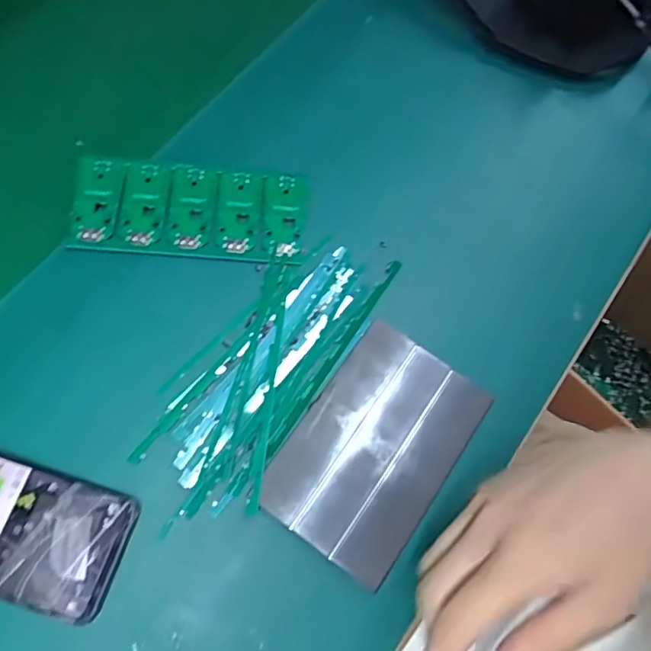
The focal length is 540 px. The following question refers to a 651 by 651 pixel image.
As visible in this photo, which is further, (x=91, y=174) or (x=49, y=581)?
(x=91, y=174)

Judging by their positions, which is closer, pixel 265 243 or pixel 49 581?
pixel 49 581

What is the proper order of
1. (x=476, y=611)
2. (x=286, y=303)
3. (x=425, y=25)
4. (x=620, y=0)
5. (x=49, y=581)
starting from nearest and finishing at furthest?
(x=476, y=611) < (x=49, y=581) < (x=286, y=303) < (x=620, y=0) < (x=425, y=25)

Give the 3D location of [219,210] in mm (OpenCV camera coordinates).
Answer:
(-79, -85, 401)

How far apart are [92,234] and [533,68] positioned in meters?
0.403

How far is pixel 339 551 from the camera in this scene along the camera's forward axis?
1.107 feet

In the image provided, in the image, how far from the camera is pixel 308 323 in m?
0.389

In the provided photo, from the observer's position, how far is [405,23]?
50.9 cm

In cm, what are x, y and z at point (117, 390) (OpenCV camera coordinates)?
(-14.4, 4.5, 37.3)

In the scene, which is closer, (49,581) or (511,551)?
(511,551)

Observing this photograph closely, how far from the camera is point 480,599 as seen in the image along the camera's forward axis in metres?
0.243

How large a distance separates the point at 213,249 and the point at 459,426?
0.700 feet

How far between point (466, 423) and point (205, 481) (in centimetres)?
17.7

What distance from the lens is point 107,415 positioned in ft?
1.208

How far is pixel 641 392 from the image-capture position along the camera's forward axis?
1.081m

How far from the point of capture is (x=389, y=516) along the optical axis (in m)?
0.348

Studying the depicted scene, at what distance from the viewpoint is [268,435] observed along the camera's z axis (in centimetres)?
35.7

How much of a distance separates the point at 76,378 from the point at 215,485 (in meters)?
0.123

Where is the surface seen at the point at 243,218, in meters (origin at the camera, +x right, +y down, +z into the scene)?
(-0.061, -0.080, 0.405)

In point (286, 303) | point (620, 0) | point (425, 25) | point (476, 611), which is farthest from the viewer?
point (425, 25)

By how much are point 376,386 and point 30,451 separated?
0.229 m

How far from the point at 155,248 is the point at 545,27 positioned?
0.377 m

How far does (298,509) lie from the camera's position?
0.343 meters
